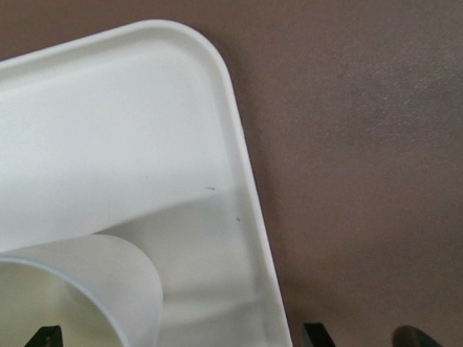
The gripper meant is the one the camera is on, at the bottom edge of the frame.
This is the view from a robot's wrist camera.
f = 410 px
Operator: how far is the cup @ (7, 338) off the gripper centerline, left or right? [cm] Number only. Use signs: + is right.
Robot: -7.1
